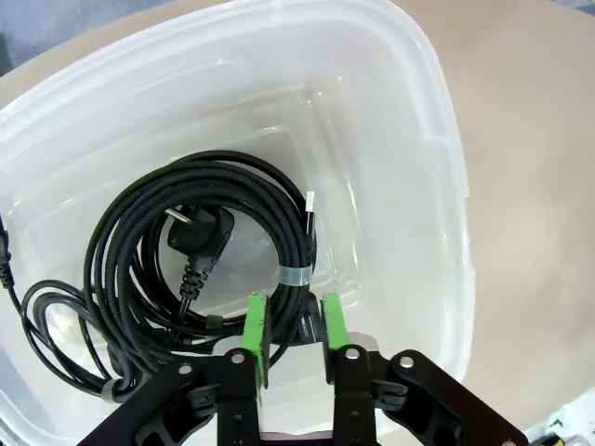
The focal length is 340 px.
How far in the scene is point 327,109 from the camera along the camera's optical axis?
0.199m

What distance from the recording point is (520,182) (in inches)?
9.85

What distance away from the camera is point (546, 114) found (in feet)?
0.763

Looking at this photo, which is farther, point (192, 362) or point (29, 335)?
point (29, 335)

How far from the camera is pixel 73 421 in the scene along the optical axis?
0.289 m

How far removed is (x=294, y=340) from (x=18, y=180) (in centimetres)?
22.1

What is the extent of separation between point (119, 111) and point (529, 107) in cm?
31.4

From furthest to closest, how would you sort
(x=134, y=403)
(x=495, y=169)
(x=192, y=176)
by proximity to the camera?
(x=495, y=169) → (x=192, y=176) → (x=134, y=403)

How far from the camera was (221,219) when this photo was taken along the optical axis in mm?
191

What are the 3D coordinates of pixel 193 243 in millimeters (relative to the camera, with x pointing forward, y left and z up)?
(188, 59, -9)

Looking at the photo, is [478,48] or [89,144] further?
[478,48]

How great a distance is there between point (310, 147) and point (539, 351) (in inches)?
14.95

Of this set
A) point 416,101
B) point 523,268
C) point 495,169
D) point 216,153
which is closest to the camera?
point 416,101

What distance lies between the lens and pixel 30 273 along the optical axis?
0.214m

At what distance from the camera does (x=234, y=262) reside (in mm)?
233

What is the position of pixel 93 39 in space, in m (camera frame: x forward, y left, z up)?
(0.179, 0.142, 0.133)

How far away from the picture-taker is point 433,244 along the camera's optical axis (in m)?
0.146

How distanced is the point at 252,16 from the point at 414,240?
127mm

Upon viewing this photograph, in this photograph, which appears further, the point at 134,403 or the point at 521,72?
the point at 521,72

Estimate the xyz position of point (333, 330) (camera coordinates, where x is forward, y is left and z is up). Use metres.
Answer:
(0.119, -0.014, -0.037)

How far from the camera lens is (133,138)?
0.193 metres

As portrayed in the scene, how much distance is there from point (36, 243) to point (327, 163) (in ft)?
0.760

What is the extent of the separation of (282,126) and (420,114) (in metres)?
0.109
